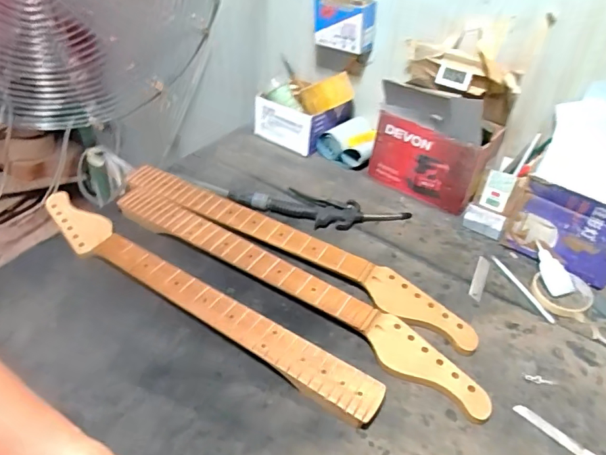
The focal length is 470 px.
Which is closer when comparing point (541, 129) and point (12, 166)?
point (541, 129)

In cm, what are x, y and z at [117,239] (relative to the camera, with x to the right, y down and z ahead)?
(-28.5, 1.8, 71.5)

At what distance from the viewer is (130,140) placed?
158.9cm

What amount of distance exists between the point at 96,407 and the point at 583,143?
803 mm

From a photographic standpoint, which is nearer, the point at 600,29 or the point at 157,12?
the point at 600,29

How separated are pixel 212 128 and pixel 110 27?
0.47 meters

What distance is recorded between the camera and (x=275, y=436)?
1.766 feet

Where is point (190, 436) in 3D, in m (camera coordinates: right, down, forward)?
(-0.130, 0.241, 0.535)

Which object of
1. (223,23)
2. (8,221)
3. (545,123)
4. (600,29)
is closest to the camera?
(600,29)

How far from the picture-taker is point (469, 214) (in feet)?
2.69

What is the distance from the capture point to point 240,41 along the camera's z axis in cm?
116.4

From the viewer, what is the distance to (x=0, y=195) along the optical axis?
62.44 inches

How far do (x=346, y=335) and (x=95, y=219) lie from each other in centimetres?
45.5

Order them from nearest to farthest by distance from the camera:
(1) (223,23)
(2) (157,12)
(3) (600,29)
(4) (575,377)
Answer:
1. (4) (575,377)
2. (3) (600,29)
3. (2) (157,12)
4. (1) (223,23)

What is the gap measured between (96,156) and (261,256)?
782mm

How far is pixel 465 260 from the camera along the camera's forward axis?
2.497 feet

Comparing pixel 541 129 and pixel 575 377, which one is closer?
pixel 575 377

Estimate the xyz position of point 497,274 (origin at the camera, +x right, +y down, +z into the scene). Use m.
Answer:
(0.310, 0.075, 0.742)

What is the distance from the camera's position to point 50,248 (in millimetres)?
725

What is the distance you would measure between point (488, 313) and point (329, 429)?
11.59 inches

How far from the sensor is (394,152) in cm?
85.5

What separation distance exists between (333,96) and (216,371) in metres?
0.56

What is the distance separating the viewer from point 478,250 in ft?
2.56
